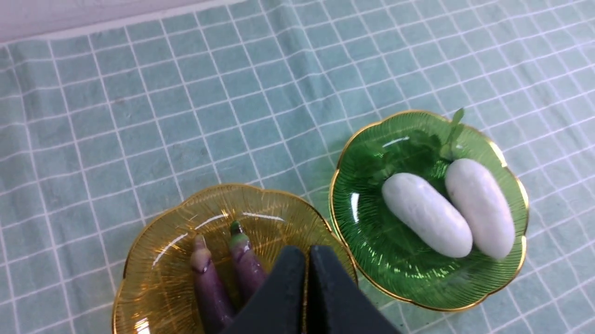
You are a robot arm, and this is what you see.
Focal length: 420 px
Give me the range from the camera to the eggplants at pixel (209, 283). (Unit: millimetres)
roughly 434 millimetres
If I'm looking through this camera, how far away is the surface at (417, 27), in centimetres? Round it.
roughly 65 centimetres
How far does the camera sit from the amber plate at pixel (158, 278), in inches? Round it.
roughly 18 inches
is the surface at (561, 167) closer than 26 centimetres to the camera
no
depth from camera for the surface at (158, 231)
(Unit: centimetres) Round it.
roughly 44 centimetres
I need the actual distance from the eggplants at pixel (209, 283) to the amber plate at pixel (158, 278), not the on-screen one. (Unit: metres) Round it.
roughly 0.06 metres
